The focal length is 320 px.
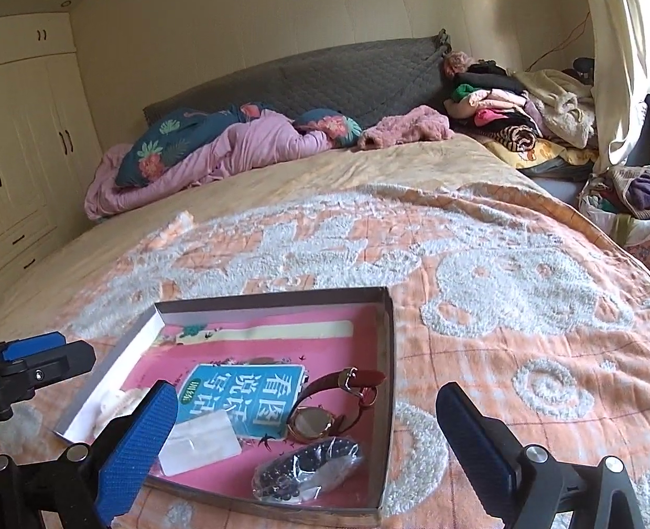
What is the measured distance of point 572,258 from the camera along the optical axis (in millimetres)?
345

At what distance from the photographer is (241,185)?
1168 millimetres

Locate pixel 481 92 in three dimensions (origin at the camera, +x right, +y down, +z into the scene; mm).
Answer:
(753, -837, 1249)

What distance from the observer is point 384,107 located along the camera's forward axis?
1753 mm

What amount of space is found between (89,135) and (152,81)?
812 millimetres

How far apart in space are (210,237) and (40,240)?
2.112 meters

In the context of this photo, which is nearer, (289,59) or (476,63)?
(476,63)

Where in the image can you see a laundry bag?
[645,209]

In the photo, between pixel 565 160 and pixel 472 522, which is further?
pixel 565 160

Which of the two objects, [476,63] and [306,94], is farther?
[306,94]

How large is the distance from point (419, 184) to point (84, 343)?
0.756m

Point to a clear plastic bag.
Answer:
(199, 442)

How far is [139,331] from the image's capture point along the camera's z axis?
1.147 feet

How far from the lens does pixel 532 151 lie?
119.4 centimetres

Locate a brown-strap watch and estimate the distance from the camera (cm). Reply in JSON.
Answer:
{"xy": [320, 413], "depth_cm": 22.9}

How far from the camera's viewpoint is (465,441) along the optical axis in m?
0.081

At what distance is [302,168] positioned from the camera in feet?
3.949

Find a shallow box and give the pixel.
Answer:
[386,349]

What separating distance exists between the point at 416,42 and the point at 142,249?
76.30 inches

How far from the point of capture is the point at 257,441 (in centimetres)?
22.2

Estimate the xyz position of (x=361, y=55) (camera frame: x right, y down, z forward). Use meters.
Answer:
(0.244, -1.297, 1.681)
